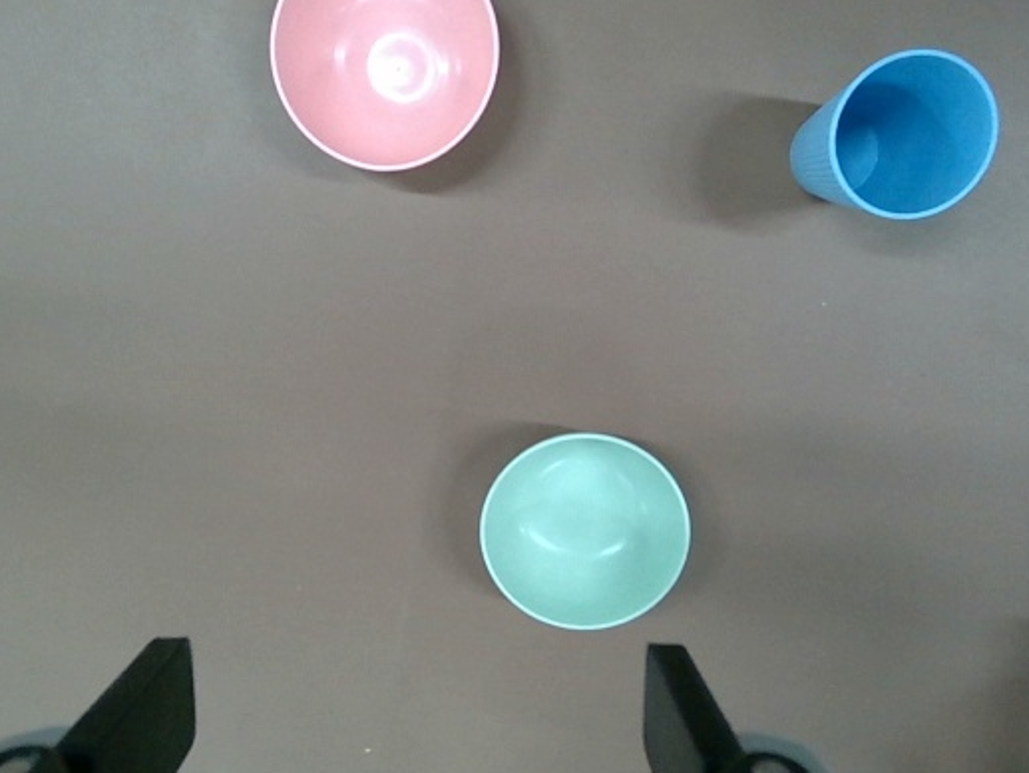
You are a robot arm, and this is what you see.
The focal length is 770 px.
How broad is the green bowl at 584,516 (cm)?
about 13.8 centimeters
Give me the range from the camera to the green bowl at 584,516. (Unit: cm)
about 54.7 centimeters
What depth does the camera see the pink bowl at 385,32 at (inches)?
about 19.2 inches
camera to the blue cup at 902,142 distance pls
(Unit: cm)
about 46.0 centimeters
